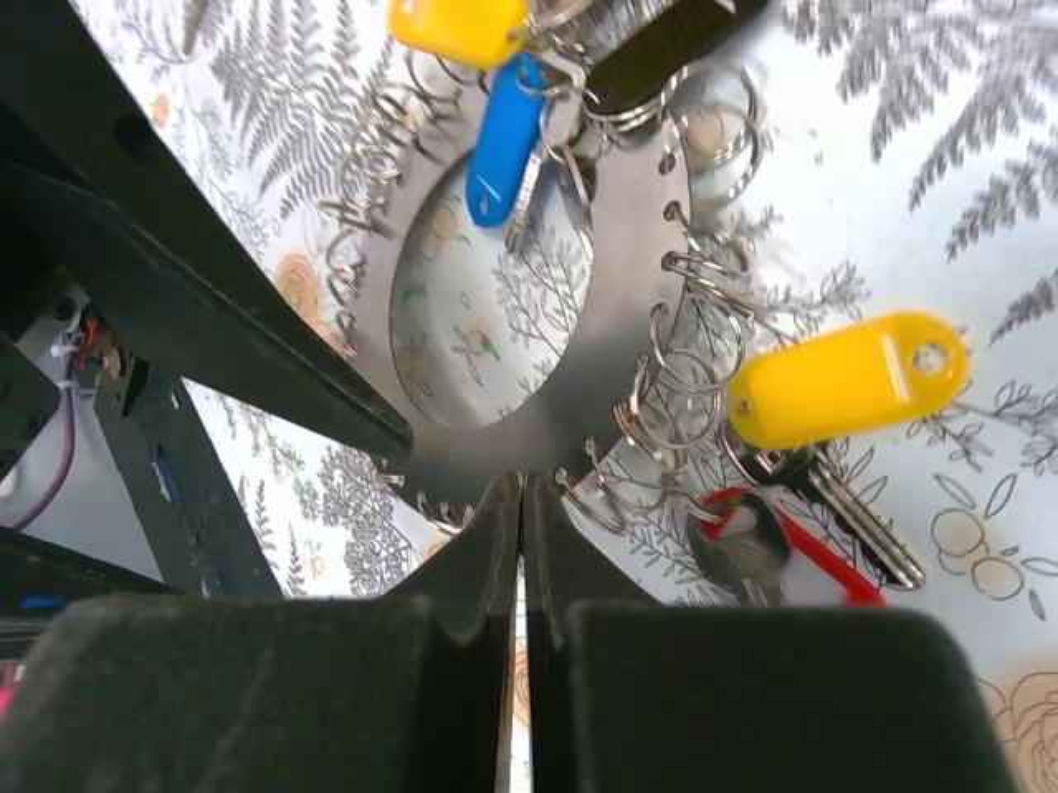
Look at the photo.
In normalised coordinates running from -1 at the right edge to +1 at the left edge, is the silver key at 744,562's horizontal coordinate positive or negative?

negative

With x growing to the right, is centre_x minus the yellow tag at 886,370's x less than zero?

yes

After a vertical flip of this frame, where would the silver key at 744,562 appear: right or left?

right

